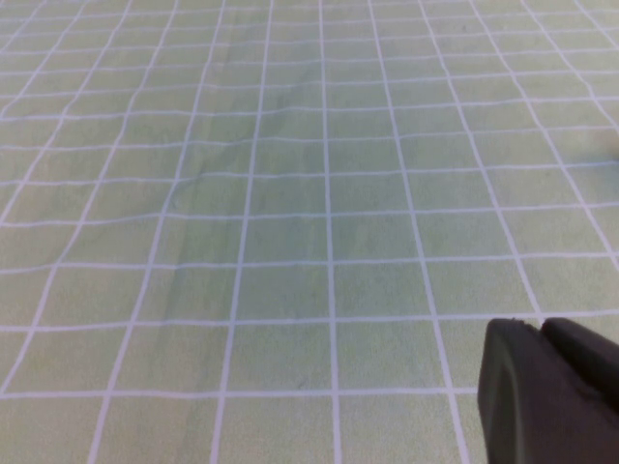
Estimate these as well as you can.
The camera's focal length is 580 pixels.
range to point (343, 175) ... 36.8 cm
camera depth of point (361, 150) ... 38.9 cm
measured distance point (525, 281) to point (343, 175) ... 13.0 cm
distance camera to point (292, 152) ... 39.0 cm
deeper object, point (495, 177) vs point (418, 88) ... point (418, 88)
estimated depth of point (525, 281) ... 29.2 cm
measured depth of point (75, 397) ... 25.4 cm
